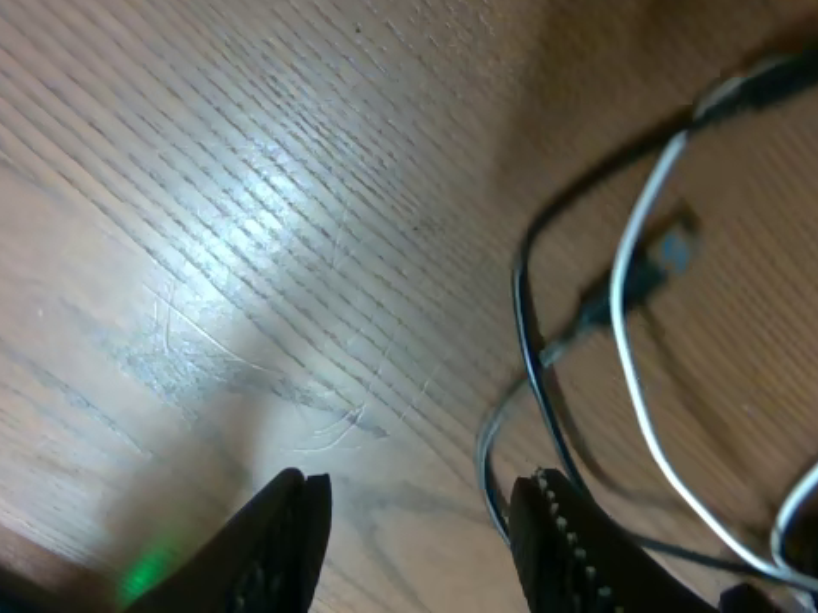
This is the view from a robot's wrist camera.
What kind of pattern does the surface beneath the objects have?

Streaky wood grain

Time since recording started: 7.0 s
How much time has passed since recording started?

7.0 seconds have passed since recording started.

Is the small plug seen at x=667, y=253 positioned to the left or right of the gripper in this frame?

right

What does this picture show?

A close view of a scratched wooden surface with black and white cables on the right and two dark gripper fingers at the bottom edge.

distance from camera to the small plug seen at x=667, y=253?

0.18 m

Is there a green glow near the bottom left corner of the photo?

Yes, there is.

